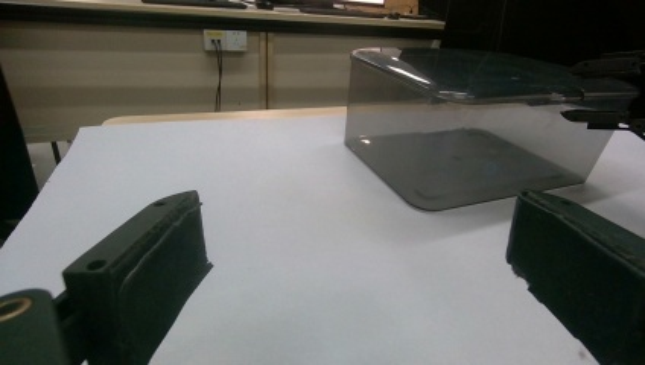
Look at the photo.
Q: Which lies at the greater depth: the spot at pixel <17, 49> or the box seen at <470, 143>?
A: the spot at pixel <17, 49>
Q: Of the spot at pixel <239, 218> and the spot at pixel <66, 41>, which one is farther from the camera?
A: the spot at pixel <66, 41>
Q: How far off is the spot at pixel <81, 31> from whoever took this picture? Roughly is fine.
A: 115 centimetres
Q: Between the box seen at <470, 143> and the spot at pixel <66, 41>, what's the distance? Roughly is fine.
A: 143 centimetres
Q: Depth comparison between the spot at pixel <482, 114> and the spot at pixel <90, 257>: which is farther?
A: the spot at pixel <482, 114>
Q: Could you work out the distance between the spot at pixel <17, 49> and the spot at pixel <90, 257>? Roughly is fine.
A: 151 centimetres
